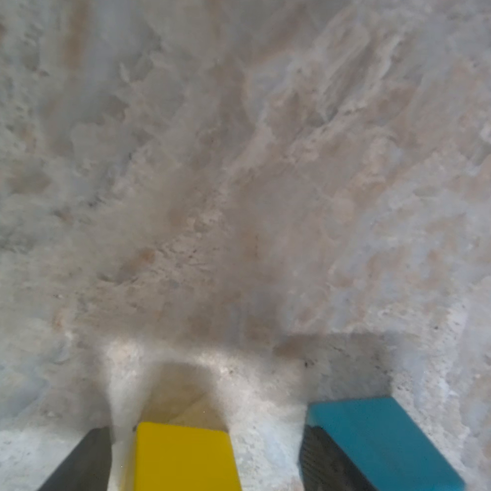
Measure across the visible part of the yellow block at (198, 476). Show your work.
Actual size ≈ 2.9 cm
Opposite edges: (132, 476), (238, 476)
Size in pixels = 238 − 132 = 106 px
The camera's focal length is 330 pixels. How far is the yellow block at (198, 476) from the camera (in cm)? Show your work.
Distance = focal length × actual size / size in pixels = 330 × 2.9 / 106 = 9.0 cm
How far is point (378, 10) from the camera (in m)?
0.071
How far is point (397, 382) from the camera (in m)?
0.109
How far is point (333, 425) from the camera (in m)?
0.098
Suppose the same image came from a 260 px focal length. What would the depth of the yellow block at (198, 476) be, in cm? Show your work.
Distance = focal length × actual size / size in pixels = 260 × 2.9 / 106 = 7.1 cm
